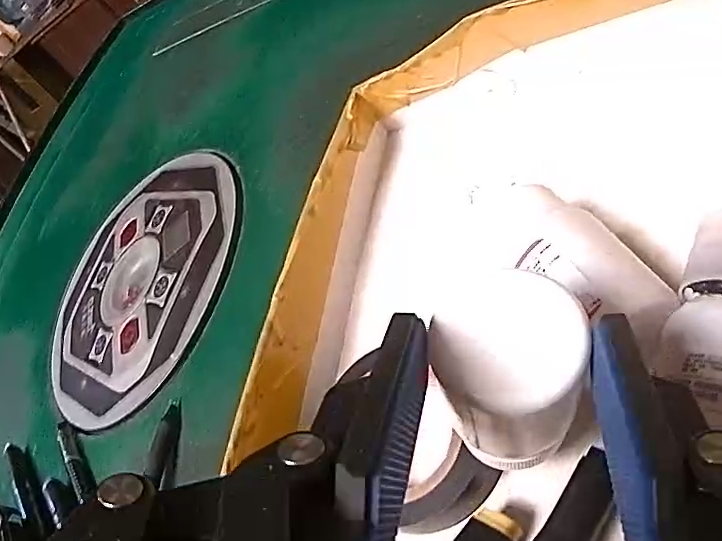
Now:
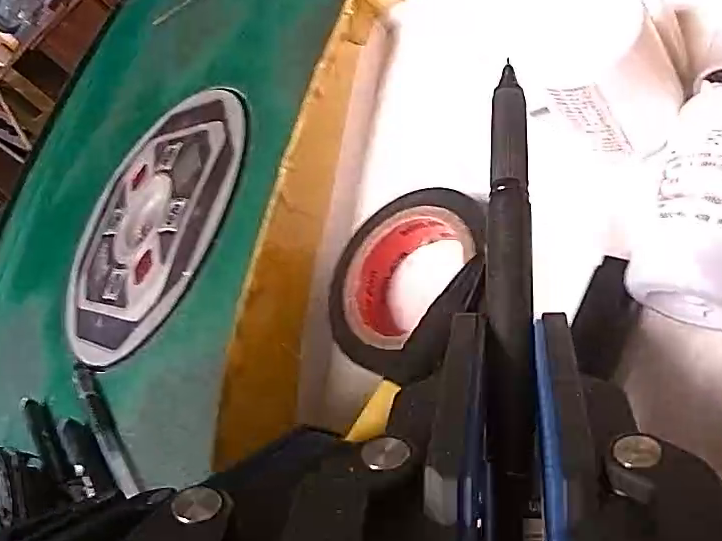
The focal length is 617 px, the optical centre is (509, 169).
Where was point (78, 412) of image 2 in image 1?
[61, 471]
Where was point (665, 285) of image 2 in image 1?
hidden
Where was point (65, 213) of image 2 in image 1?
[53, 249]
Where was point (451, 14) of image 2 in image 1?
[455, 128]
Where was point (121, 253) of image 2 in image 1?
[107, 313]
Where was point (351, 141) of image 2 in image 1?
[345, 260]
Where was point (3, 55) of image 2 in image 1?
[4, 45]
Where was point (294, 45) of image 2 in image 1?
[292, 120]
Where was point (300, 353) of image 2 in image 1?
hidden
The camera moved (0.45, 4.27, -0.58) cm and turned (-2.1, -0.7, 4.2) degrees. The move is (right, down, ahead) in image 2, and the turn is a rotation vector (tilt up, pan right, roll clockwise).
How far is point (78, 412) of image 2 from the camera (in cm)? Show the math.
In image 1: (61, 471)
Lens distortion: too large to triangulate
Depth ≈ 26.4 cm
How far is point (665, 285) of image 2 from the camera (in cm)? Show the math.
In image 1: hidden, so can't triangulate
Depth ≈ 12.9 cm
